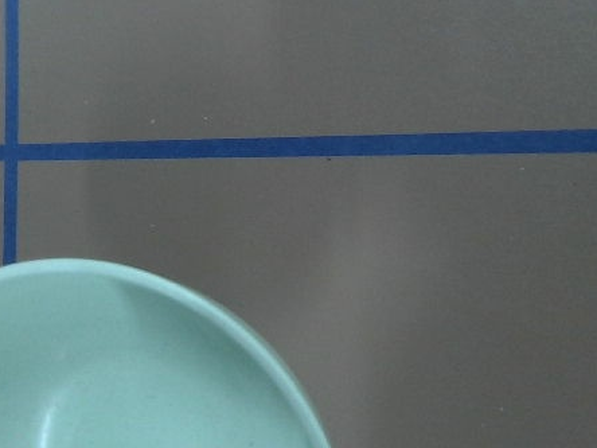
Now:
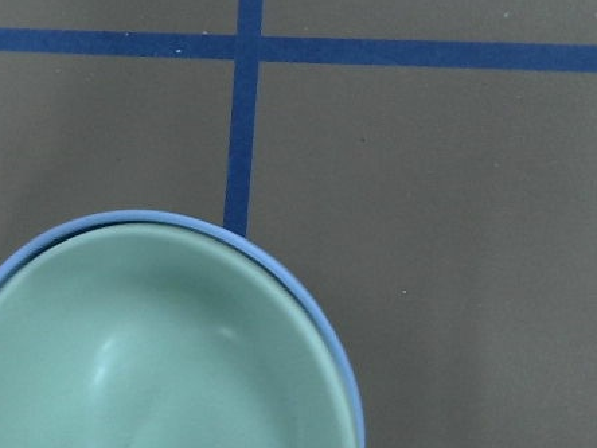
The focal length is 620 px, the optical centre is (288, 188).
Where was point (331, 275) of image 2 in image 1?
hidden
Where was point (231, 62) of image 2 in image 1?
[1, 163]
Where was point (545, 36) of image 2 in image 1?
[177, 135]
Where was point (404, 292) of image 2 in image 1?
hidden
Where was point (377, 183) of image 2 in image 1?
[85, 240]
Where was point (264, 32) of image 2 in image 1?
[19, 142]
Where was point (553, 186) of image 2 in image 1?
[186, 238]
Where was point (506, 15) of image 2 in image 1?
[154, 121]
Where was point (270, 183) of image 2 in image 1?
[27, 242]
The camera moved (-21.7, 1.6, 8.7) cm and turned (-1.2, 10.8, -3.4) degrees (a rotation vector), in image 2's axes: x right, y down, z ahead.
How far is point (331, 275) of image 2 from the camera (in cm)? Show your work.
Match in image 1: hidden, so can't triangulate
Depth by eye: about 24.4 cm
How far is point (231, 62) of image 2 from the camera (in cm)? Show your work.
Match in image 1: (1, 163)
Lens distortion: small
With the camera's turn undone = (1, 163) rotated by (1.2, -10.8, 3.4) degrees = (-154, 124)
Shift in x = -154 - 231 = -385 px
Pixels from centre = -154 - 288 = -442 px
Depth = (focal length * move right - pixels from centre * move ahead) / shift = (620 * (-21.7) - (-442) * 8.7) / (-385) = (-13454 - (-3845.4)) / (-385) = -9608.6 / (-385) = 25.0 cm
